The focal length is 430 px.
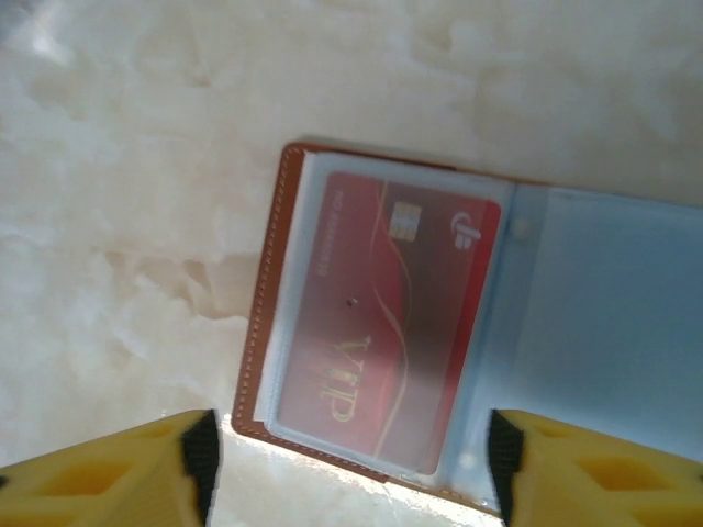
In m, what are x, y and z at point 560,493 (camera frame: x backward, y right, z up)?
(-0.063, 0.031, -0.033)

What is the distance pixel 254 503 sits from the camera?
0.518 ft

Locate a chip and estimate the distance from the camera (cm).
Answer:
[404,222], 13.2 cm

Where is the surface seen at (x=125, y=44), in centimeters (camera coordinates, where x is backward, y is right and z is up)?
(-16.6, -8.8, 8.7)

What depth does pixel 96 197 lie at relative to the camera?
172 mm

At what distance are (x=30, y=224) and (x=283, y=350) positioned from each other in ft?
0.421

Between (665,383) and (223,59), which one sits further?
(223,59)

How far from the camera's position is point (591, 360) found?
121 mm

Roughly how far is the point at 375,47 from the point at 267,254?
3.06 inches

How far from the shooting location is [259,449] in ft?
0.514

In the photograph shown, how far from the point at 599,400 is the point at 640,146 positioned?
7.4 centimetres

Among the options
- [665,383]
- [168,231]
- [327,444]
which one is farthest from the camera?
[168,231]

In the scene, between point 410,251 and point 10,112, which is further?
point 10,112

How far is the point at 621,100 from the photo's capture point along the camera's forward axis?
0.124 m

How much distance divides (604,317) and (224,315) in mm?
124

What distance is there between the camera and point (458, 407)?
0.129m

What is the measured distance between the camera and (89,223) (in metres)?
0.173

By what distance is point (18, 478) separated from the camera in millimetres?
63
